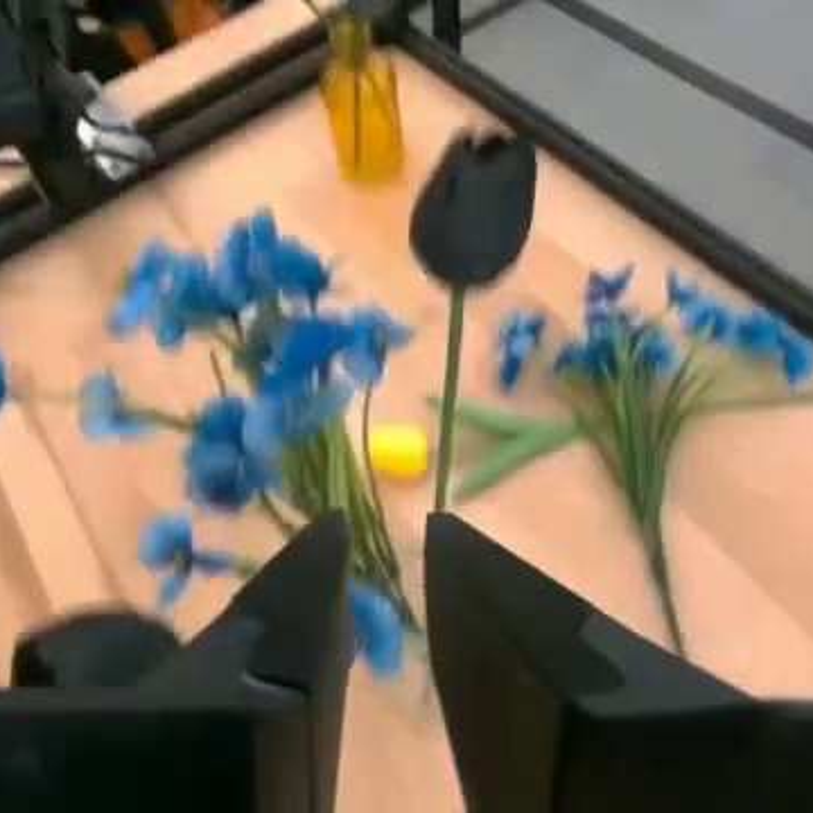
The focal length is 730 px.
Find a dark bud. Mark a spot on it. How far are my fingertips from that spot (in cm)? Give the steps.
Where the fingertips would meet: pixel (393, 536), depth ≈ 10.9 cm
Dark bud: pixel (470, 217), depth ≈ 21.1 cm
Ahead = object depth - fingertip depth = 21.1 - 10.9 = 10.2 cm
Right of the fingertips ≈ 3.2 cm
Down from the fingertips ≈ -7.4 cm
Total distance = sqrt(ahead^2 + right^2 + down^2) = sqrt(10.2^2 + 3.2^2 + (-7.4)^2) = 13.0 cm
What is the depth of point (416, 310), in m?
0.584
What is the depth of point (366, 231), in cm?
64.1
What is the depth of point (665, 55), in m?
1.993
